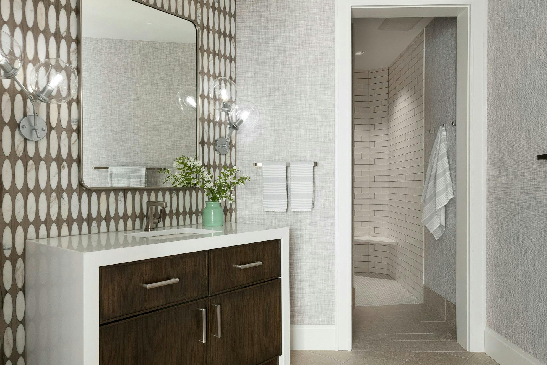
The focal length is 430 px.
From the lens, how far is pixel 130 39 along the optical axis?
2278 millimetres

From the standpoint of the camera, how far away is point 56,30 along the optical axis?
6.48 feet

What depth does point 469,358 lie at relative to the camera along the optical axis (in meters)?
2.66

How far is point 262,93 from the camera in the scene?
2901 millimetres

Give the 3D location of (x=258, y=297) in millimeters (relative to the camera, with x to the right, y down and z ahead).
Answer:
(-80, 594, 2208)

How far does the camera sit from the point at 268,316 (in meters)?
2.27

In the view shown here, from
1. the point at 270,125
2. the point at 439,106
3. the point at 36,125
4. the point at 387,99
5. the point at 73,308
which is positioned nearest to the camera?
the point at 73,308

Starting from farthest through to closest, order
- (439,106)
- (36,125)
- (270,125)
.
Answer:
(439,106)
(270,125)
(36,125)

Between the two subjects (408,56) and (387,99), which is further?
(387,99)

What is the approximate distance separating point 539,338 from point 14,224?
2581 millimetres

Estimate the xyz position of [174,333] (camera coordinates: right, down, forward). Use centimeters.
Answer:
(-42, 64, 180)

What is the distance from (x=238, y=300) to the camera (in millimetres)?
2099

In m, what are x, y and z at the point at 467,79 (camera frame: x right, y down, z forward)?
(1.25, -0.66, 2.79)

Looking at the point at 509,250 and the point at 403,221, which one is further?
the point at 403,221

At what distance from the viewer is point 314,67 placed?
9.37ft

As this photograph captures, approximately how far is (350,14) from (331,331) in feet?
6.82

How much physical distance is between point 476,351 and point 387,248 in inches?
110

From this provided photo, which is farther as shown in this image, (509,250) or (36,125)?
(509,250)

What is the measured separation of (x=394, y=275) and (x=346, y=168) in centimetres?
290

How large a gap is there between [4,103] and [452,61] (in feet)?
9.72

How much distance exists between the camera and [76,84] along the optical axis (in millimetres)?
1885

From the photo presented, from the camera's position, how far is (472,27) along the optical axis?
2788mm

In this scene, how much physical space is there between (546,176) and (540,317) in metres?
0.72
